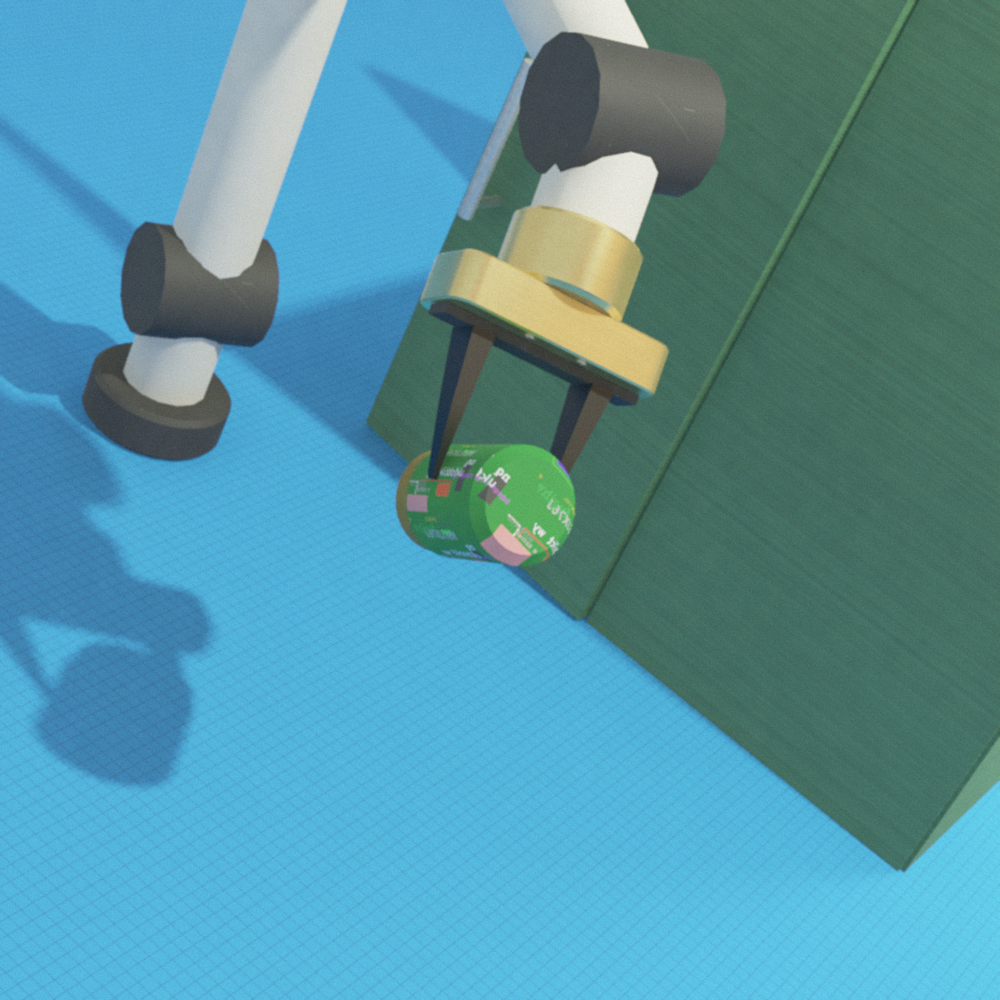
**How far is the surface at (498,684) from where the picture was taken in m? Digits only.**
1.35

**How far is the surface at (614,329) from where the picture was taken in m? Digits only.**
1.07

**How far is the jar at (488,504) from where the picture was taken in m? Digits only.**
1.01

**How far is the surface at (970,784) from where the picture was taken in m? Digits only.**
1.34

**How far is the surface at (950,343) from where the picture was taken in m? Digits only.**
1.25

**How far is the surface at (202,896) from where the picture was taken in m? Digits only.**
1.09

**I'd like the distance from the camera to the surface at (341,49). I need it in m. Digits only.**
2.16

